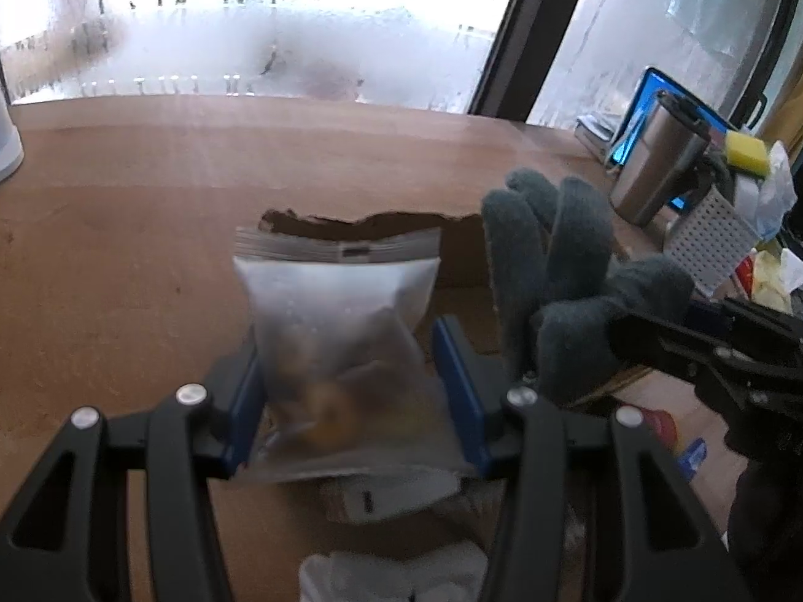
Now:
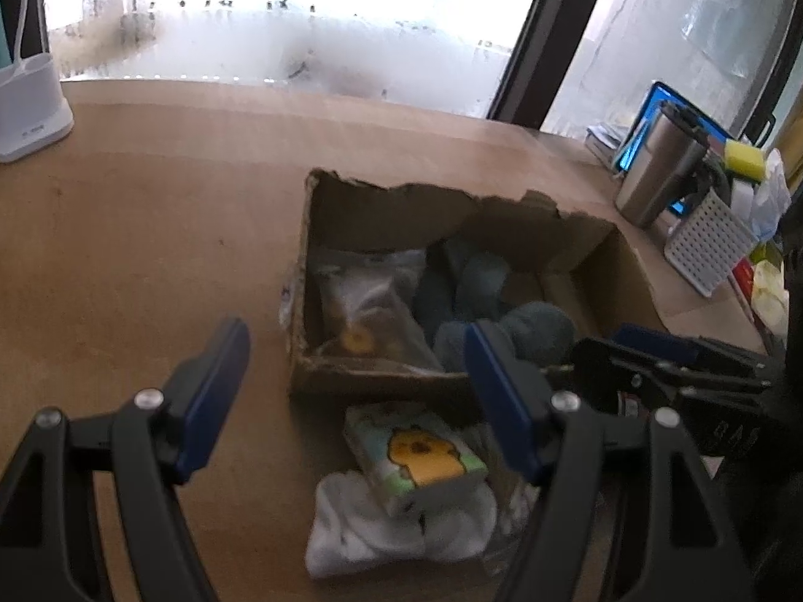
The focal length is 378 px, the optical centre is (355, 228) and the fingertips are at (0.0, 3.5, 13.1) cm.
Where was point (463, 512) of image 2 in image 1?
[454, 583]
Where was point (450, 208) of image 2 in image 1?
[426, 232]
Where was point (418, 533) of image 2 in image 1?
out of view
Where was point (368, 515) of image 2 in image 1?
[355, 598]
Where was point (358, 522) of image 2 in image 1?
out of view
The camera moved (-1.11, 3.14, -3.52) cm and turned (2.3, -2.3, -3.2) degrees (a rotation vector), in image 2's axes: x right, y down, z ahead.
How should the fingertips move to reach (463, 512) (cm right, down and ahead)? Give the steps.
In image 1: (454, 583)
Lens distortion: too large to triangulate
Depth ≈ 13.7 cm
Right of the camera ≈ 5.2 cm
Down from the camera ≈ 13.5 cm
Offset = (right, down, depth) - fingertips = (5.2, 13.5, 13.7) - (0.0, 3.5, 13.1) = (5.2, 10.0, 0.6) cm
Would closing now pinch that exact spot? no
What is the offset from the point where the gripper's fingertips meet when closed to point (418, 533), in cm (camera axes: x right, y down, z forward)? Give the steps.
In image 1: out of view, so can't triangulate
Depth ≈ 12.8 cm
Right of the camera ≈ 2.9 cm
Down from the camera ≈ 13.9 cm
Offset = (right, down, depth) - fingertips = (2.9, 13.9, 12.8) - (0.0, 3.5, 13.1) = (2.9, 10.4, -0.3) cm
Would closing now pinch that exact spot? no
